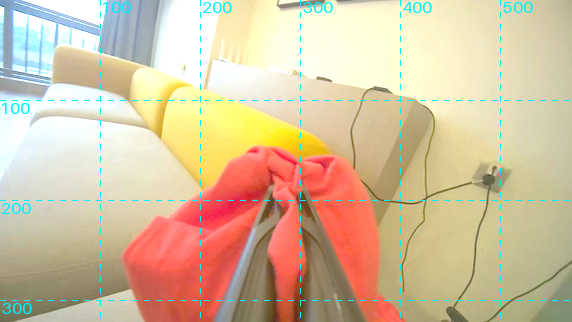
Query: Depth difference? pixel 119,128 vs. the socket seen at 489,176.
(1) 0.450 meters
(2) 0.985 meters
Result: (1)
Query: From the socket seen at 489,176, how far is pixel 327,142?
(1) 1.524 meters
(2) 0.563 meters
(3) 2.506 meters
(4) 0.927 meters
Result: (2)
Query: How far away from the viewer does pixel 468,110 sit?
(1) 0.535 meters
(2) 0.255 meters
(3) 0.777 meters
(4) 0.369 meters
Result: (3)
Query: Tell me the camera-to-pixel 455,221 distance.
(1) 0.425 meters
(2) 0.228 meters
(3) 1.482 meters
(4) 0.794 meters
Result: (4)
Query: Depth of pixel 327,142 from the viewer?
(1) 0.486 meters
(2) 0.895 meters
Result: (2)
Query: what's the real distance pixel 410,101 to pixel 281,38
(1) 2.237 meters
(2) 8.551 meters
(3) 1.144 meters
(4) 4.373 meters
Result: (3)
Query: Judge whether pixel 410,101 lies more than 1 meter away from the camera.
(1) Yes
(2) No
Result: (2)
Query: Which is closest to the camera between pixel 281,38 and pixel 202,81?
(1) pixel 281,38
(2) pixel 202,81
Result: (1)
